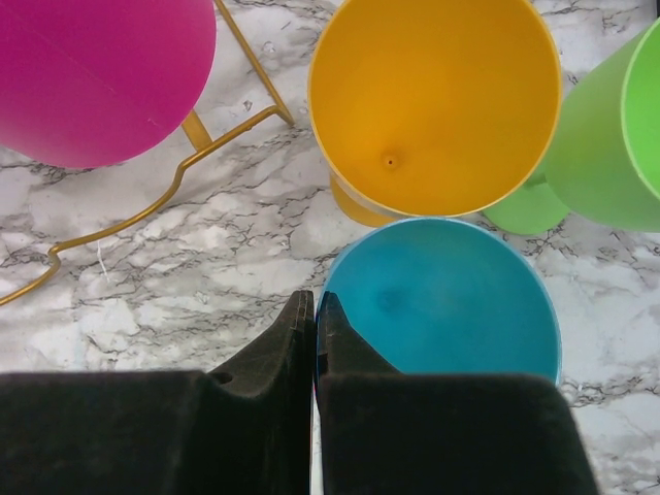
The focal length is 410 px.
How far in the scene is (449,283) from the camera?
16.7 cm

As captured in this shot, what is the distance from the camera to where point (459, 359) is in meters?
0.166

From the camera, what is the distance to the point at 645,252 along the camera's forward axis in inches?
11.51

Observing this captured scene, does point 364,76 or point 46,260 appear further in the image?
point 46,260

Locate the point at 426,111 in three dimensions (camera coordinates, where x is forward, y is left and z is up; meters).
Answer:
(0.193, -0.045, 0.066)

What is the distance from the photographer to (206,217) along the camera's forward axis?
299mm

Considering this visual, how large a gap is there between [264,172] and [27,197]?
0.595ft

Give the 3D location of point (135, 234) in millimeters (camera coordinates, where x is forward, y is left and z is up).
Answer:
(300, 148, 12)

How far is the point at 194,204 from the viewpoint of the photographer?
29.9cm

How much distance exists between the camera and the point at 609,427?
29.4 centimetres

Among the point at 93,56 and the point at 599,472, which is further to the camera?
the point at 599,472

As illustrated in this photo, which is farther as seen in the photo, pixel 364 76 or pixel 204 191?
pixel 204 191

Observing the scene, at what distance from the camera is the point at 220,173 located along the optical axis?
0.979 ft

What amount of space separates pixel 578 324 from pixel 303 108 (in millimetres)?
256

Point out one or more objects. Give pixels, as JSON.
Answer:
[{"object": "yellow glass", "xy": [433, 103]}, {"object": "green glass", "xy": [608, 134]}, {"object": "blue wine glass", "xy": [454, 299]}]

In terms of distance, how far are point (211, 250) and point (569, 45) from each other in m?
0.302

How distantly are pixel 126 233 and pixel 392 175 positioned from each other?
8.04 inches

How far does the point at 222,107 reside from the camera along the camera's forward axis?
0.977 feet
